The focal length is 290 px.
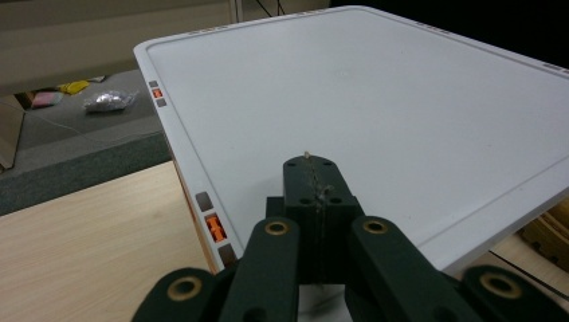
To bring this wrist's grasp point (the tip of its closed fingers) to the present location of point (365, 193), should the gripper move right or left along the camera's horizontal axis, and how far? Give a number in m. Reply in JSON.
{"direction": "right", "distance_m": 0.021}

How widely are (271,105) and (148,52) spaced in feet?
0.418

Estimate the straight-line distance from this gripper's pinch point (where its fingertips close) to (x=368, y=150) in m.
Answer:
0.039

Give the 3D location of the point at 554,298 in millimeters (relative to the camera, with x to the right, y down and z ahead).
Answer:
(240, 122, 257)

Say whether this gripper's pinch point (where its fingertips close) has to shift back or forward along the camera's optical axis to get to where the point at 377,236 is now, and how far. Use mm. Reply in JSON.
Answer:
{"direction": "back", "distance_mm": 47}

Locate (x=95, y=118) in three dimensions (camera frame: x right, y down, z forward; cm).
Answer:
(-109.2, -24.8, 167.8)

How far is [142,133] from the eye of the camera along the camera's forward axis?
61.44 inches

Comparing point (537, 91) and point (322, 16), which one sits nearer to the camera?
point (537, 91)

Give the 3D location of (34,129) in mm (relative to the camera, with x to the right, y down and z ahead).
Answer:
(-1386, -178, 1601)

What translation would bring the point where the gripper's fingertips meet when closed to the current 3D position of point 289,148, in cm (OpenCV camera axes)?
(-0.7, -1.4, 2.2)

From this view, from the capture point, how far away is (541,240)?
0.275m

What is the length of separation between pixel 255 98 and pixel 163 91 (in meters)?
0.056

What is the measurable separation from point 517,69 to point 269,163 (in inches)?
7.66

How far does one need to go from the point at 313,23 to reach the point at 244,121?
0.177 metres

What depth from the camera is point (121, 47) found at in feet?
4.232

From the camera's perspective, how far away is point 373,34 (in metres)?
0.257

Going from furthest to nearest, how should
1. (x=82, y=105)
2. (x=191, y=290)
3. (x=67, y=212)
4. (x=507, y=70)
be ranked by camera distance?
(x=82, y=105) > (x=67, y=212) > (x=507, y=70) > (x=191, y=290)

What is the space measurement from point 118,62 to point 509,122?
1525mm

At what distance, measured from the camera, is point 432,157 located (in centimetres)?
13.1

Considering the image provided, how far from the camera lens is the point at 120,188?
13.97 inches

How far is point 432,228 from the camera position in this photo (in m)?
0.101

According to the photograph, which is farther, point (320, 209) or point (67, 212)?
point (67, 212)

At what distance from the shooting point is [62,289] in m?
0.259

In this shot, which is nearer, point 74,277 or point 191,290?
point 191,290

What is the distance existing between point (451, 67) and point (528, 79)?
1.78 inches

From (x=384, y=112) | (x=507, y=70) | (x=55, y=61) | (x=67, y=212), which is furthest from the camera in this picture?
(x=55, y=61)

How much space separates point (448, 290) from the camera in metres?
0.052
